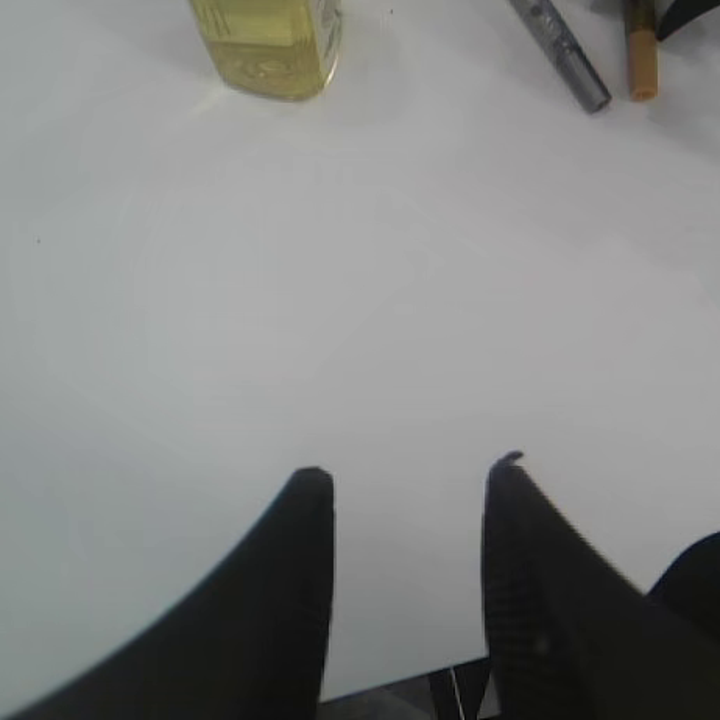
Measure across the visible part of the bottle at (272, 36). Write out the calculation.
Physical span ≈ 6.6 cm
Endpoints: (201, 36), (340, 36)
Span in the image = 340 − 201 = 139 px
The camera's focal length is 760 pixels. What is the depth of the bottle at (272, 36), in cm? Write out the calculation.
Distance = focal length × physical span ÷ span in the image = 760 × 6.6 ÷ 139 = 36.1 cm
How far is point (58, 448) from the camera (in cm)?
34.9
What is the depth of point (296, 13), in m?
0.321
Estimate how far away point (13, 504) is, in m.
0.343
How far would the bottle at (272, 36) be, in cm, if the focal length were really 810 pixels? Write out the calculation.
Distance = focal length × physical span ÷ span in the image = 810 × 6.6 ÷ 139 = 38.5 cm
